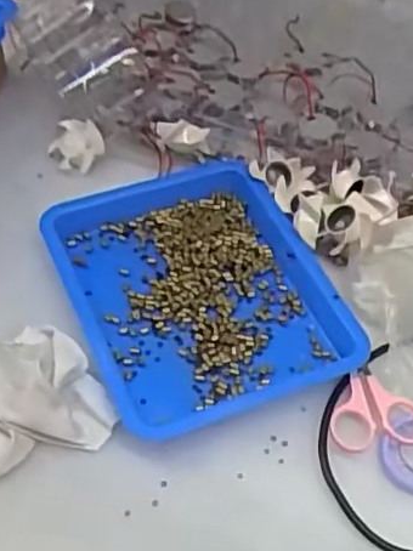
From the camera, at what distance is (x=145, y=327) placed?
50.6cm

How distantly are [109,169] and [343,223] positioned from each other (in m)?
0.210

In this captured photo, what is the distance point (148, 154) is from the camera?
0.624 meters

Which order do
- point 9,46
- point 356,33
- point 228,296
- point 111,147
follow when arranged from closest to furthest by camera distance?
point 228,296 < point 111,147 < point 9,46 < point 356,33

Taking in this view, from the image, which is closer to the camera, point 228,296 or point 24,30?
point 228,296

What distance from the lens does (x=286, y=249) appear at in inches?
21.44

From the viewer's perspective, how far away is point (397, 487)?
431 millimetres

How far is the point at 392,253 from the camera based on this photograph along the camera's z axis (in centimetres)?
49.0

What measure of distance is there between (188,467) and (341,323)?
0.493 ft

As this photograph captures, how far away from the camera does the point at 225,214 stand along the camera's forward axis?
57.8 cm

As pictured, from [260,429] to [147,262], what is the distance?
16.5 cm

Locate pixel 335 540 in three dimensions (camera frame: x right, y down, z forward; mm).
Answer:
(78, 159, 407)

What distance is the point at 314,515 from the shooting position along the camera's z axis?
1.373 feet

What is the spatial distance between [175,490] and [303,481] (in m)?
0.081

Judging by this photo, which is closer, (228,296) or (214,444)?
(214,444)

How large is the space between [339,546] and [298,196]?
0.266 metres

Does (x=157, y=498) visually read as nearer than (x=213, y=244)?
Yes

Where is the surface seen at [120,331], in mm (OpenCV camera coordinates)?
(-60, 40, 501)

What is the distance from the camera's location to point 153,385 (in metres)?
0.477

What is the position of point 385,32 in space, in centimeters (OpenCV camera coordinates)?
(19.0, -25.5, 78.4)

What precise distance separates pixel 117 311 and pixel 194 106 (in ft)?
0.720

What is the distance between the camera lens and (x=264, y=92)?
2.113 ft

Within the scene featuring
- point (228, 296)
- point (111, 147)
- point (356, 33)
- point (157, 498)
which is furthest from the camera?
point (356, 33)
